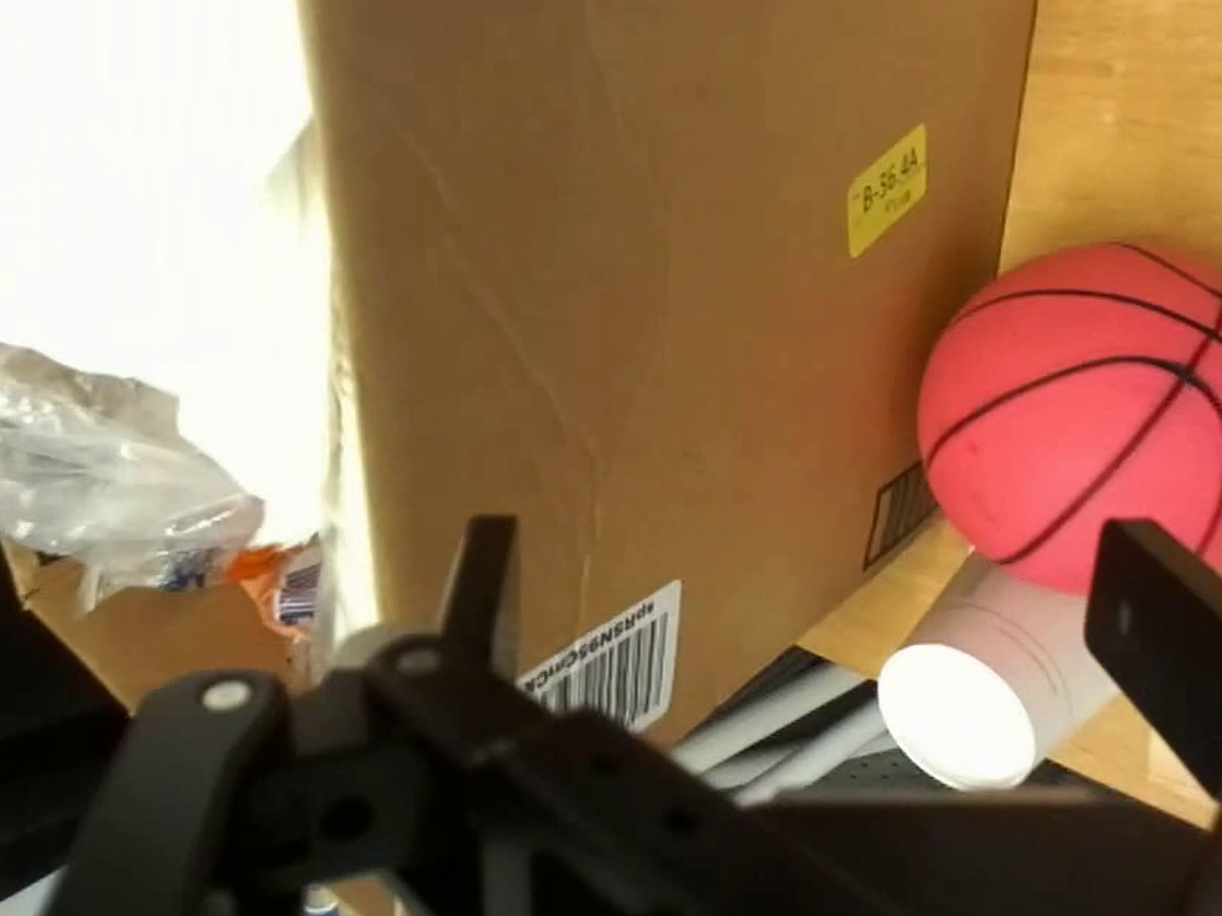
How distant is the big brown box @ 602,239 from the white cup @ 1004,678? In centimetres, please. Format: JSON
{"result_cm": 22.1}

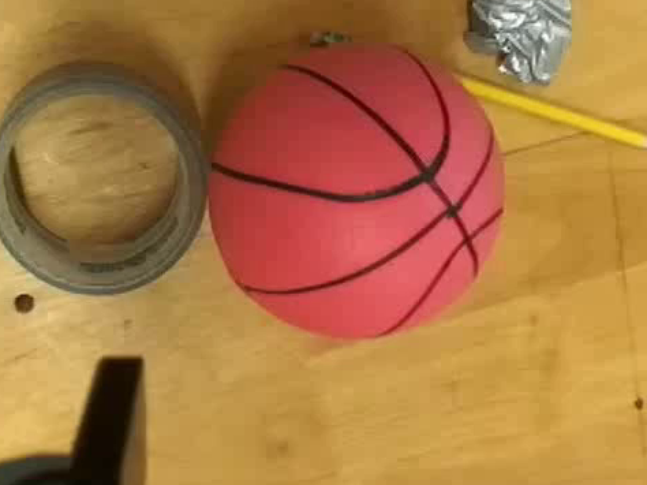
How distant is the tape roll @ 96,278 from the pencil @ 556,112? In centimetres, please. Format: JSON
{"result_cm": 22.6}

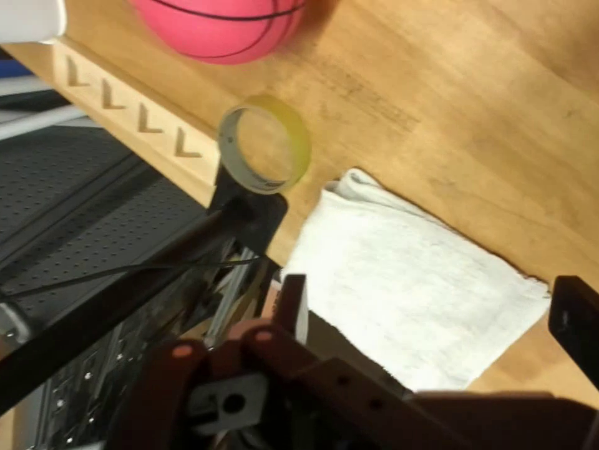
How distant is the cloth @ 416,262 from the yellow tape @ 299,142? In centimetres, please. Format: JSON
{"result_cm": 14.4}

